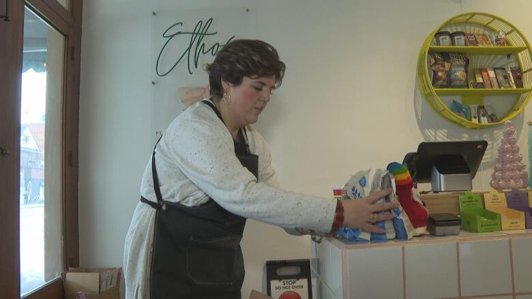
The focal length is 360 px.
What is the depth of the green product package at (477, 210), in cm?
133.7
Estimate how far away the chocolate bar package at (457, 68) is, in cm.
206.2
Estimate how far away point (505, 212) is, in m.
1.368
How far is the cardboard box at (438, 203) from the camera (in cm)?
143.4
